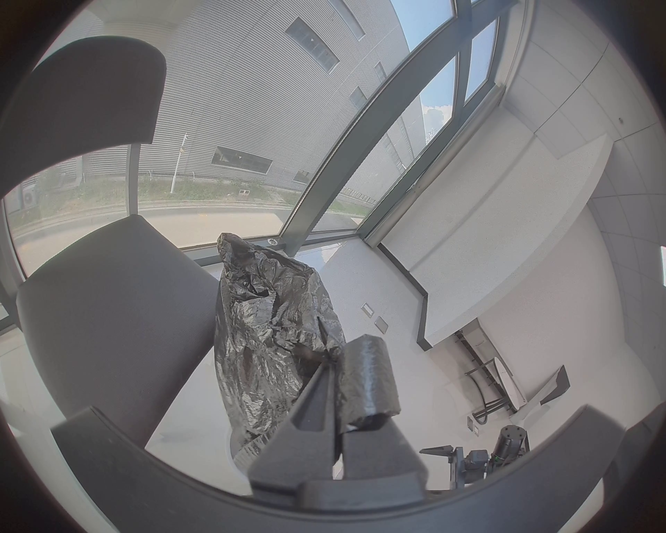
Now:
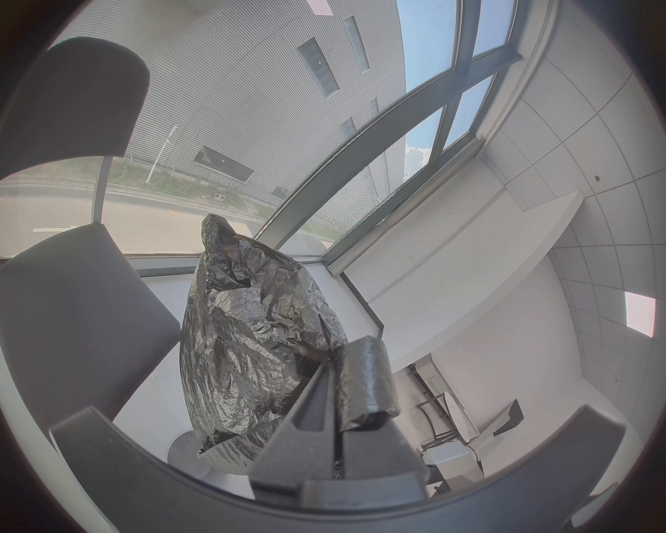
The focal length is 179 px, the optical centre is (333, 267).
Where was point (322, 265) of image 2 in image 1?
[359, 238]
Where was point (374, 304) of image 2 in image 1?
[416, 272]
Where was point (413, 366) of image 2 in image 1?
[460, 334]
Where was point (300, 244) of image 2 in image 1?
[332, 221]
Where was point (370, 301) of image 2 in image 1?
[411, 269]
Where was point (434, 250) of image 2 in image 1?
[472, 209]
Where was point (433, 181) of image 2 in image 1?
[460, 135]
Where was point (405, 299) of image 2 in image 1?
[447, 263]
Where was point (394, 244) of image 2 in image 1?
[429, 208]
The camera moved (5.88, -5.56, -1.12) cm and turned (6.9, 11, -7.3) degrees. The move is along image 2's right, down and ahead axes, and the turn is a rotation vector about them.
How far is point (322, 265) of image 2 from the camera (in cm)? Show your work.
Same point in image 1: (359, 238)
Lens distortion: small
Corrected for the turn = (359, 238) rotated by (-6.9, -11, 7.3) degrees = (326, 261)
Parallax in x = 326 - 322 = 4 px, too small to triangulate
Depth by eye: about 258.4 cm
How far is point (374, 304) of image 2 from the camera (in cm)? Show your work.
Same point in image 1: (416, 272)
Lens distortion: small
Corrected for the turn = (416, 272) rotated by (-6.9, -11, 7.3) degrees = (376, 301)
Parallax in y = 301 - 304 = -3 px, too small to triangulate
Depth by eye: about 273.8 cm
